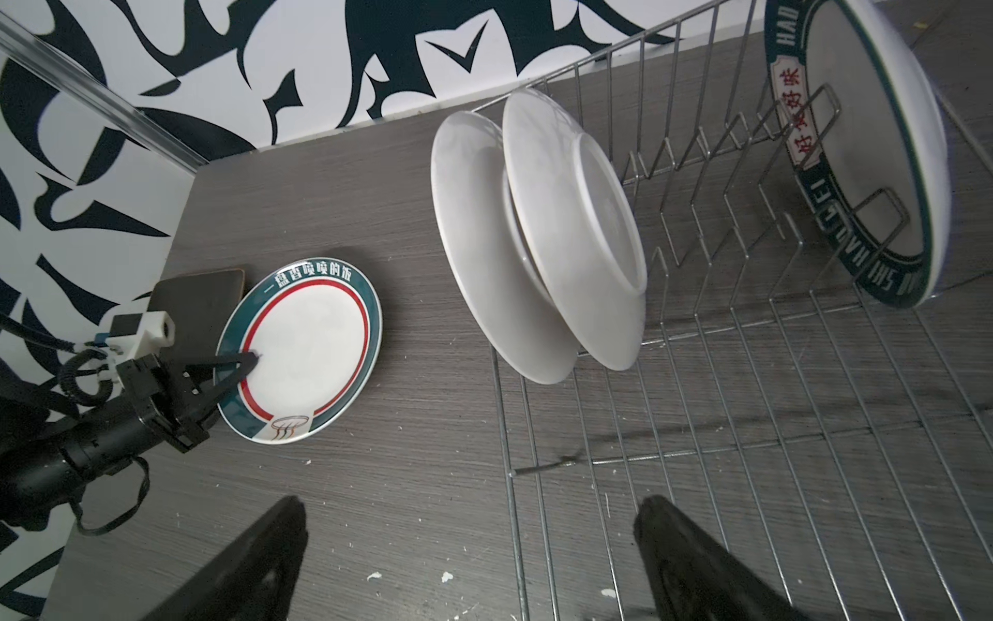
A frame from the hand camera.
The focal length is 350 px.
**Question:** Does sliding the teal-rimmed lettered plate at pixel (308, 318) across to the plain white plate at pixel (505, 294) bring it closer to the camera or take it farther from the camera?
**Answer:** closer

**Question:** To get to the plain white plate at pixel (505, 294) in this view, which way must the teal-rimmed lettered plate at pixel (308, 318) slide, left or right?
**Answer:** right

